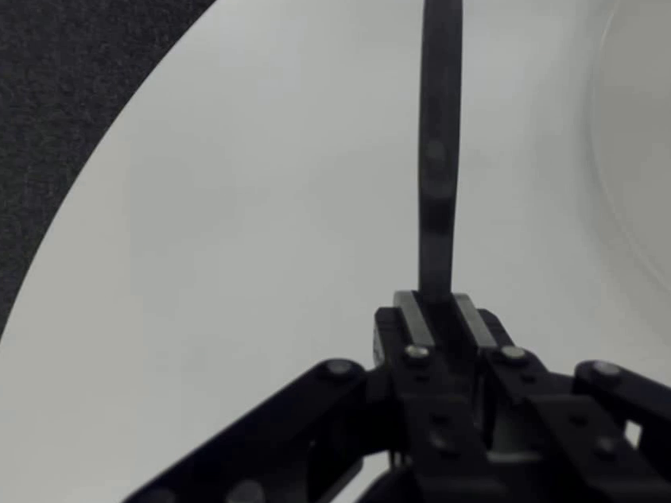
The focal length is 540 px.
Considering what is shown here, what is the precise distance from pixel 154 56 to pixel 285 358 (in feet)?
3.45

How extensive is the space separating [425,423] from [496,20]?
0.27m

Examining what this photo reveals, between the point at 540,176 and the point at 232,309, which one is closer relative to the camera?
the point at 540,176

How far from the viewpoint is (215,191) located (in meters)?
0.35

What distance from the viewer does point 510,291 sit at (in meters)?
0.30

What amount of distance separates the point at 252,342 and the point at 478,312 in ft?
0.70

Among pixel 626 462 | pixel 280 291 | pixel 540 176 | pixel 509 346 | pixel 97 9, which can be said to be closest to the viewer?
pixel 626 462

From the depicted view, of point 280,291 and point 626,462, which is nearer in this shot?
point 626,462

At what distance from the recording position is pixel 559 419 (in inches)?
3.80

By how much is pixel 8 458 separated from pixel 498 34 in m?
0.45

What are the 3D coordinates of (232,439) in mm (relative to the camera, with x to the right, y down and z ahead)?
(-18, 34, 96)

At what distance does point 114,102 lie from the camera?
4.013 feet

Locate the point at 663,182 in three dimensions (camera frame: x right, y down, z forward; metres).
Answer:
(0.158, -0.033, 0.266)

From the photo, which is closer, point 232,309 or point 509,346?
point 509,346

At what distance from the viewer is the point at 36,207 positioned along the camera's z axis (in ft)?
4.21

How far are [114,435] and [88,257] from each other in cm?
12.8

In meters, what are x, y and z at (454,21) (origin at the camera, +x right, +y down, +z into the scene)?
(0.032, -0.062, 0.149)

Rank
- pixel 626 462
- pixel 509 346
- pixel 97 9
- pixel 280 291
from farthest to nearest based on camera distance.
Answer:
pixel 97 9 → pixel 280 291 → pixel 509 346 → pixel 626 462

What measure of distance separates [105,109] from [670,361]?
123.6 cm

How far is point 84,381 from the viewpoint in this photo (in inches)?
15.25

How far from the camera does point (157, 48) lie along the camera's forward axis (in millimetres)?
1193

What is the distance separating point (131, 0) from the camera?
1210 mm

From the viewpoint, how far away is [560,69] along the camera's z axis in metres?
0.29
